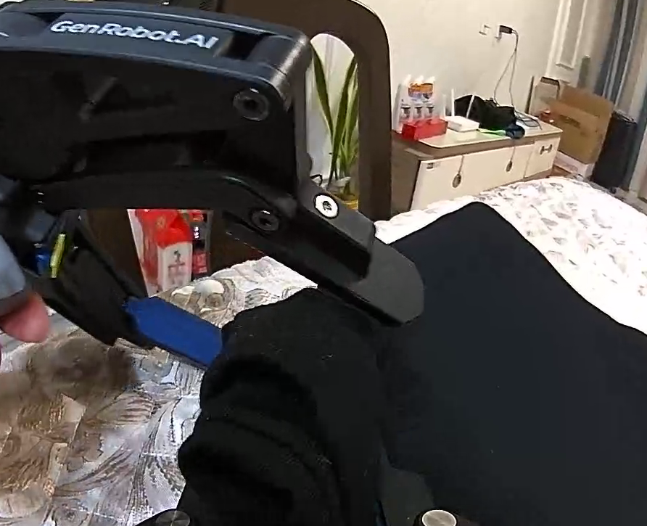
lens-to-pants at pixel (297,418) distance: 0.081 metres
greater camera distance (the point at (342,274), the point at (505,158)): The point at (505,158)
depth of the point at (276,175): 0.093 metres
